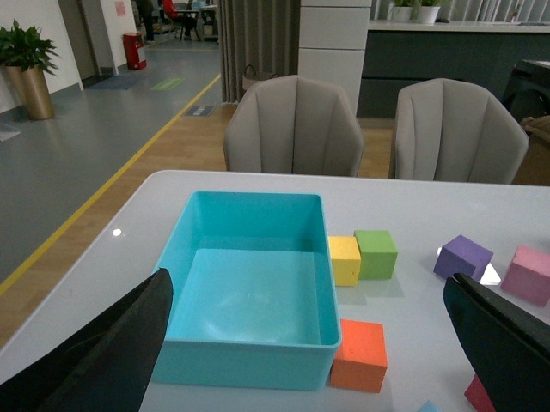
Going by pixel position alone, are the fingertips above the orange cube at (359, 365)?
Yes.
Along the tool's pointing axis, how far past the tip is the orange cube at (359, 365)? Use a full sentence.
The remaining forward travel before the fingers are even with the orange cube at (359, 365) is 17.9 cm.
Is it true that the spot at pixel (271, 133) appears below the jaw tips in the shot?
No.
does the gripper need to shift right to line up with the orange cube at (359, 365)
yes
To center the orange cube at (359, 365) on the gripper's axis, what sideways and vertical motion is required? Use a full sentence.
In the tool frame, pointing the fingers straight at the orange cube at (359, 365) calls for a shift of 9.1 cm to the right and 28.9 cm down.
